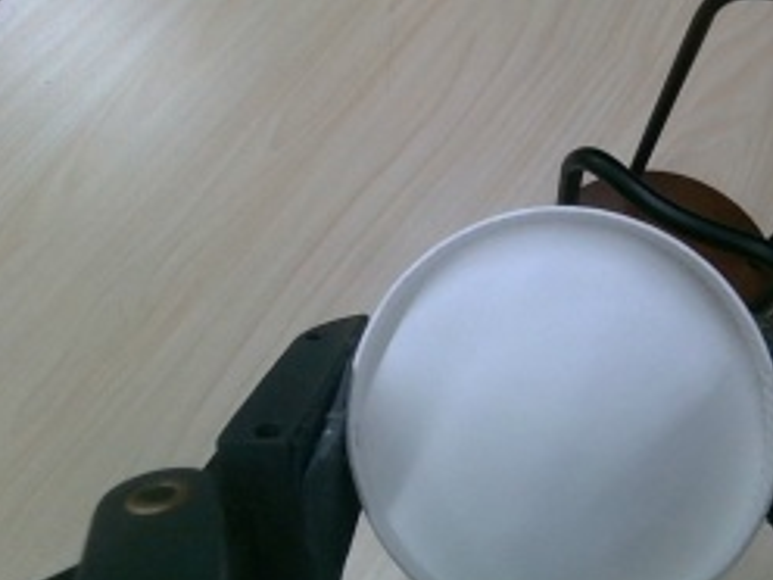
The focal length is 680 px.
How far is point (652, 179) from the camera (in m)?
0.30
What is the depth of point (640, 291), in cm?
8.4
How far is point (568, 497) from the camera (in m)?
0.08
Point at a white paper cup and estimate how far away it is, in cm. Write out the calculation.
Pixel: (565, 410)
Opposite edges: (358, 490), (766, 354)
Size in pixels = sqrt((766 - 358)**2 + (490 - 354)**2) = 430 px
True size ~ 5.3 cm
Depth = focal length * true size / size in pixels = 680 * 5.3 / 430 = 8.4 cm
